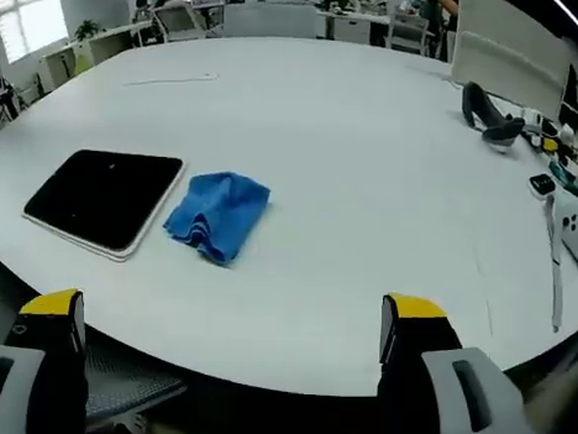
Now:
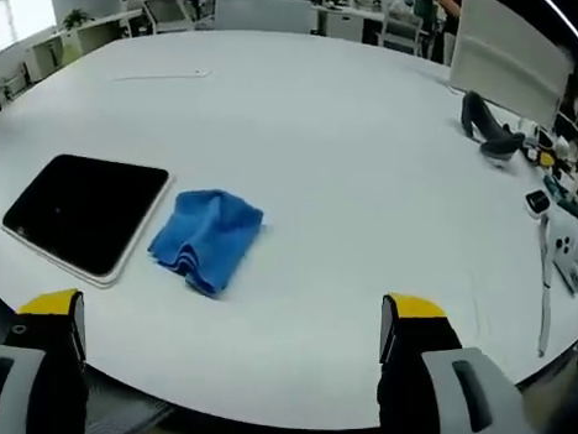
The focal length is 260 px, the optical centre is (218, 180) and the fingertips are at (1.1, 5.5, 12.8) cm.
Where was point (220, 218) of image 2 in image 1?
[230, 195]
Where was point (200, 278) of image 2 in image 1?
[212, 246]
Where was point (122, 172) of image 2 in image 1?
[139, 163]
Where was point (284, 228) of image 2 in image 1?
[289, 205]
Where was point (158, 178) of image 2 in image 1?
[173, 166]
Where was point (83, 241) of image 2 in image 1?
[101, 223]
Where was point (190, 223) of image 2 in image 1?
[202, 201]
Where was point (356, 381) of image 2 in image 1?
[359, 355]
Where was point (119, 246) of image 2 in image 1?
[136, 225]
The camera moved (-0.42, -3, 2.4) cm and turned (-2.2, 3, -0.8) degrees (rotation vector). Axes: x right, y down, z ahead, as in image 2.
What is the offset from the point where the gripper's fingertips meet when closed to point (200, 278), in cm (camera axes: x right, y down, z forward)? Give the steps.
Same point in image 1: (212, 246)
Lens distortion: small
Corrected for the turn = (212, 246) rotated by (2.2, -3, 0.8) degrees = (198, 235)
Shift in y = 235 − 278 = -43 px
Pixels from centre = 235 − 180 = 55 px
Depth = (focal length × move down − pixels from centre × move ahead) ÷ shift = (260 × (-3) − 55 × 2.4) ÷ (-43) = (-780 − 132) ÷ (-43) = -912 ÷ (-43) = 21.2 cm
Right of the camera ≈ -1.6 cm
Down from the camera ≈ 8.4 cm
Offset = (right, down, depth) − fingertips = (-1.6, 8.4, 21.2) − (1.1, 5.5, 12.8) = (-2.7, 2.9, 8.4) cm
If I closed now, would that point be between the fingertips? no
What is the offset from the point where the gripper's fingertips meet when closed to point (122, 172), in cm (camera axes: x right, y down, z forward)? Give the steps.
Same point in image 1: (139, 163)
Lens distortion: small
Corrected for the turn = (139, 163) rotated by (2.2, -3, 0.8) degrees = (124, 151)
Shift in y = 151 − 172 = -21 px
Pixels from centre = 151 − 180 = -29 px
Depth = (focal length × move down − pixels from centre × move ahead) ÷ shift = (260 × (-3) − (-29) × 2.4) ÷ (-21) = (-780 − (-69.6)) ÷ (-21) = -710.4 ÷ (-21) = 33.8 cm
Right of the camera ≈ -13.1 cm
Down from the camera ≈ -1.1 cm
Offset = (right, down, depth) − fingertips = (-13.1, -1.1, 33.8) − (1.1, 5.5, 12.8) = (-14.2, -6.6, 21.0) cm
If I closed now, would that point be between the fingertips? no
